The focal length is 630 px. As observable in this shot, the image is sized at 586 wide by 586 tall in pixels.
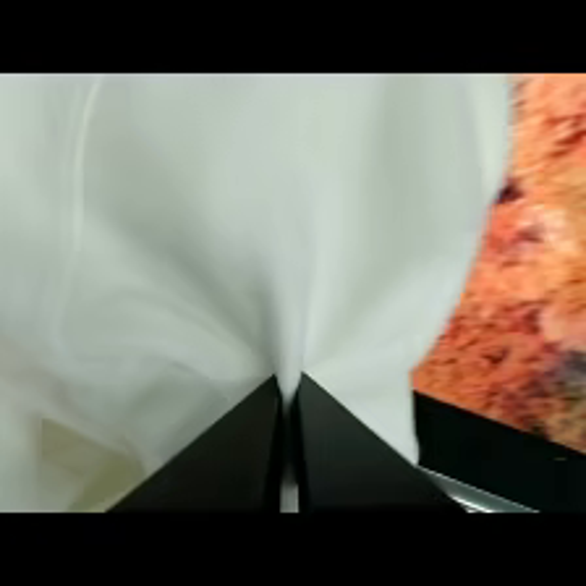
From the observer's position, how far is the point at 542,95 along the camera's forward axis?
0.23 metres

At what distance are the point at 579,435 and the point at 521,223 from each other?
0.10 m

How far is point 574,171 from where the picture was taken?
9.38 inches

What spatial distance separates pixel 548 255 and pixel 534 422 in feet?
0.24

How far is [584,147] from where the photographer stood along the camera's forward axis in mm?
235

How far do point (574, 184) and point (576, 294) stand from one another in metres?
0.04

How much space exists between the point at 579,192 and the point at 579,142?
0.061ft

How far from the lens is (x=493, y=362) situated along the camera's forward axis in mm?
269

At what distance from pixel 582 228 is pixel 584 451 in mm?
98

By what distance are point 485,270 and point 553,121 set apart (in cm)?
6.1

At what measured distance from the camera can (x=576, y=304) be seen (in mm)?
255

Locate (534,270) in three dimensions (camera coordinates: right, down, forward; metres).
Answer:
(0.106, -0.013, 0.254)

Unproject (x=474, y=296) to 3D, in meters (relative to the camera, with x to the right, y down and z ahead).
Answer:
(0.083, -0.002, 0.261)

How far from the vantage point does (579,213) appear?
0.796ft

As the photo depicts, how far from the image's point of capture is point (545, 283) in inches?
10.03

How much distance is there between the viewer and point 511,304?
10.23 inches

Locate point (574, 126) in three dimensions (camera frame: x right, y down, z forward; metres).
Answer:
(0.112, -0.065, 0.233)

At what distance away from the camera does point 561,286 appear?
254 millimetres
